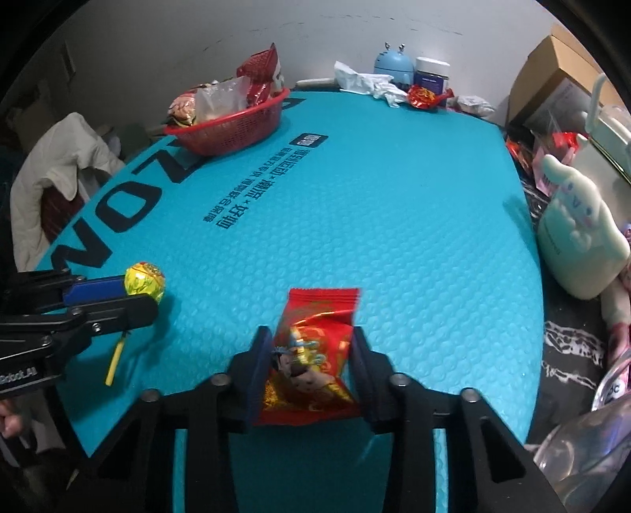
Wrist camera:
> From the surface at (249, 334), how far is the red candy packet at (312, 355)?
Approximately 47mm.
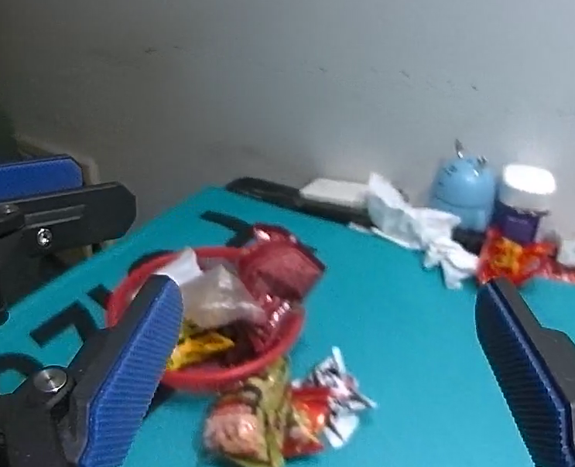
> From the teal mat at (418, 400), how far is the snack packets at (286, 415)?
Approximately 119mm.
